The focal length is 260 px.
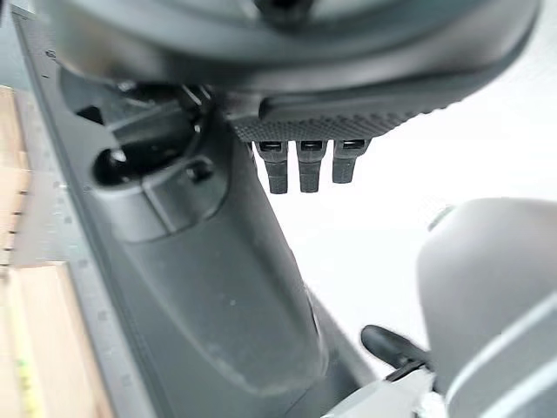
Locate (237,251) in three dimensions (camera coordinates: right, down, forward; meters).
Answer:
(-0.010, 0.008, 0.063)

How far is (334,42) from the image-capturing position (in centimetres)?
4.3

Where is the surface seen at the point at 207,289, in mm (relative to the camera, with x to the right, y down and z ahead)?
(-17, 17, 64)

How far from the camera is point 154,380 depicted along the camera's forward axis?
327 millimetres

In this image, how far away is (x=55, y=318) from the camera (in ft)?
1.287

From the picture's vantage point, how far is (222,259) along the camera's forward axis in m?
0.062

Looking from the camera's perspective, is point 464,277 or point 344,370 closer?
point 464,277

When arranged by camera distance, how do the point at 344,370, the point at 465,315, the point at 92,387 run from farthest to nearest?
the point at 344,370 → the point at 92,387 → the point at 465,315

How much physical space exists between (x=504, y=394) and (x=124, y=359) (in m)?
0.392

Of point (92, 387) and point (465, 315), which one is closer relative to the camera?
point (465, 315)

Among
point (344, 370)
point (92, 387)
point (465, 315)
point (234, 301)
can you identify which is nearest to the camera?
point (234, 301)

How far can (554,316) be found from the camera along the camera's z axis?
0.345 ft

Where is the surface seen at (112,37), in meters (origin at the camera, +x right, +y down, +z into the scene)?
(-0.026, -0.028, 0.041)

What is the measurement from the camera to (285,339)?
78 millimetres

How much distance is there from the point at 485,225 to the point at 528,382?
11.6 cm

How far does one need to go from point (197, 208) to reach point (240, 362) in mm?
48

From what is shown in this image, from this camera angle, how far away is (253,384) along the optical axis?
0.080 metres

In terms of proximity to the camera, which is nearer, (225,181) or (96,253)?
(225,181)

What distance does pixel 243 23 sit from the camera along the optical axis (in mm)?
40

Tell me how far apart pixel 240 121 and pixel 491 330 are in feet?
0.352

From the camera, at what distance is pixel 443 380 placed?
0.091m

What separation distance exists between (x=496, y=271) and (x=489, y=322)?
0.222ft

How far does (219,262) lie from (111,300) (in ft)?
1.300
